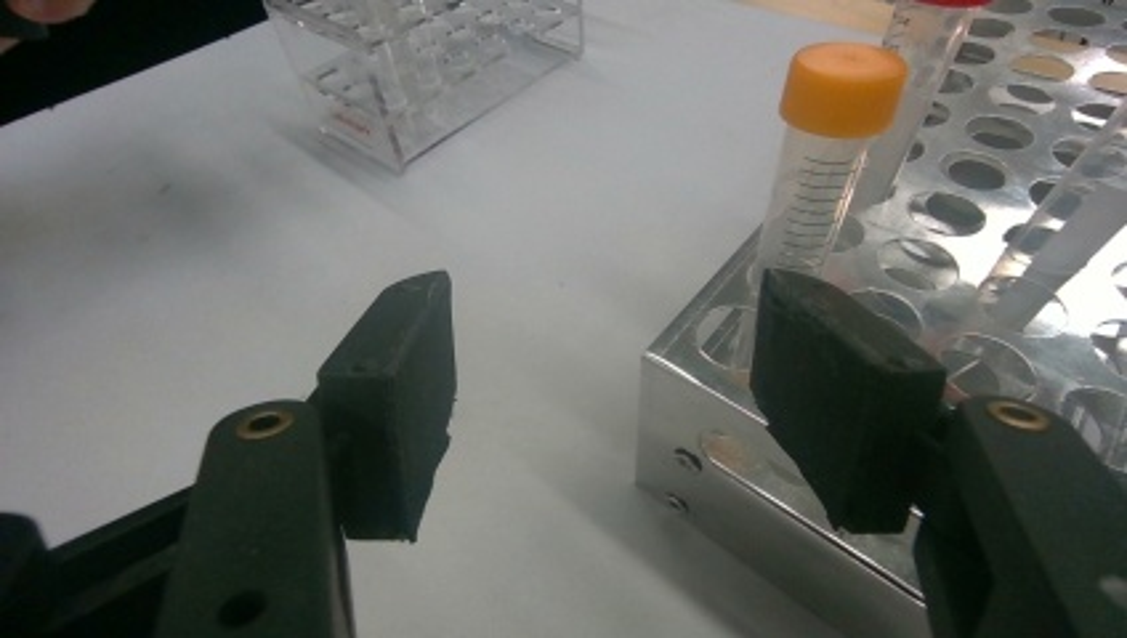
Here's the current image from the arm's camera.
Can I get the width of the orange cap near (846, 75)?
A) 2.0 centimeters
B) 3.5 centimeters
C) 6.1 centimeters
A) 2.0 centimeters
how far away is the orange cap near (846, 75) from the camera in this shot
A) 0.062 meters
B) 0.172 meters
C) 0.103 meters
C) 0.103 meters
